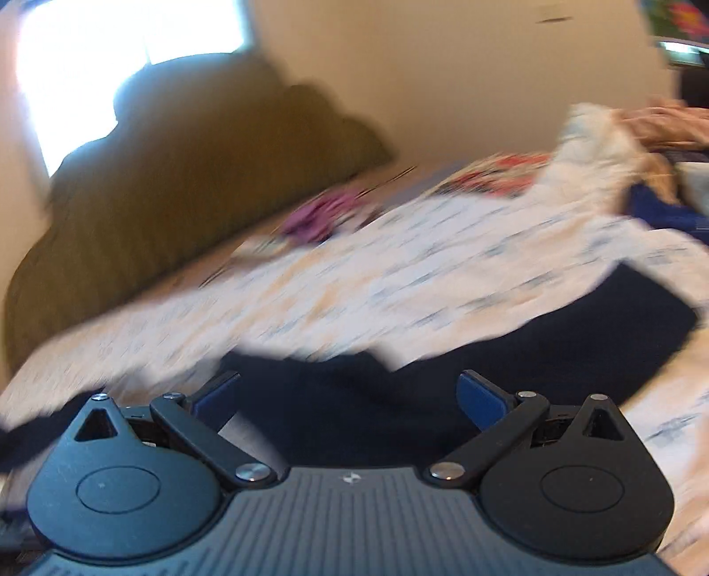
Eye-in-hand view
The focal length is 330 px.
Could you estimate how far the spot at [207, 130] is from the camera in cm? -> About 102 centimetres.
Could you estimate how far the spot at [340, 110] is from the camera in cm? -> About 154 centimetres.
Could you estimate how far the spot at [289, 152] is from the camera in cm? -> About 132 centimetres.
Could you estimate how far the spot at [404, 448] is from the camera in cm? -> About 18 centimetres.
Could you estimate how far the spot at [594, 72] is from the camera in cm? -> About 94 centimetres.
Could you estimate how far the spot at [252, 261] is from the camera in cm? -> About 78 centimetres.
